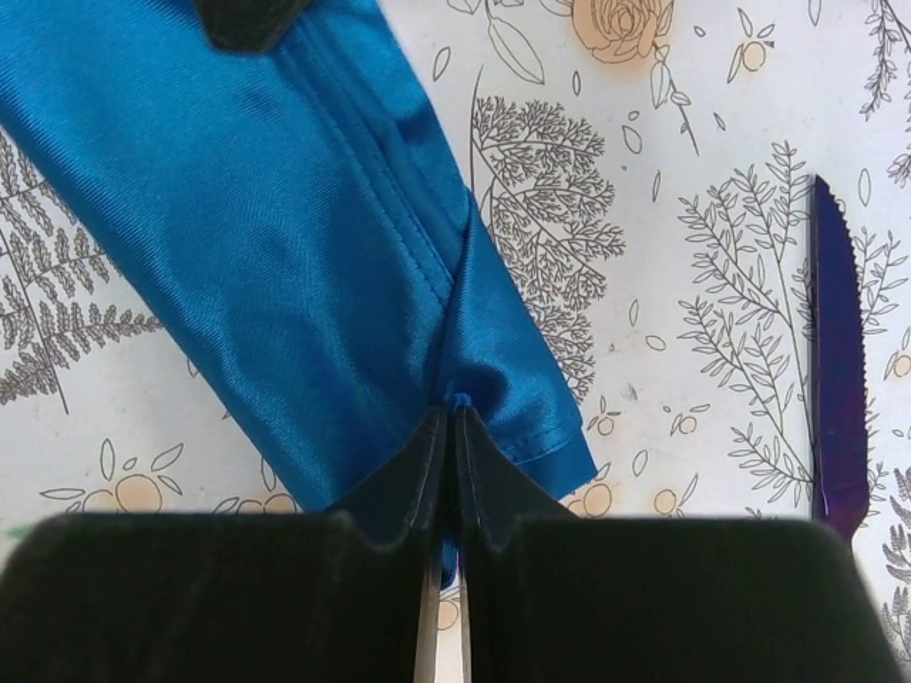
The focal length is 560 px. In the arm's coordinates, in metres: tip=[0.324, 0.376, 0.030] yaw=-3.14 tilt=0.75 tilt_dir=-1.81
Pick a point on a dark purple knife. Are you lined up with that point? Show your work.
Dark purple knife: at (840, 390)
Spot straight below the gripper: (442, 408)
Gap right in the picture ~ 0.132 m
Gap up in the picture ~ 0.001 m
Picture right, in the arm's axes = (cos(yaw), sin(yaw)) = (cos(-3.14), sin(-3.14)) = (-1.000, -0.002)
Picture up, in the arm's axes = (-sin(yaw), cos(yaw)) = (0.002, -1.000)
Move = gap right * picture right + gap up * picture up = 0.132 * (-1.000, -0.002) + 0.001 * (0.002, -1.000) = (-0.132, -0.001) m
Goal = tip + move = (0.324, 0.376) + (-0.132, -0.001) = (0.192, 0.375) m
Distance to move = sqrt((-0.132)**2 + (-0.001)**2) = 0.132 m
Lined up (within 0.02 m)? 0.132 >= 0.02, so no
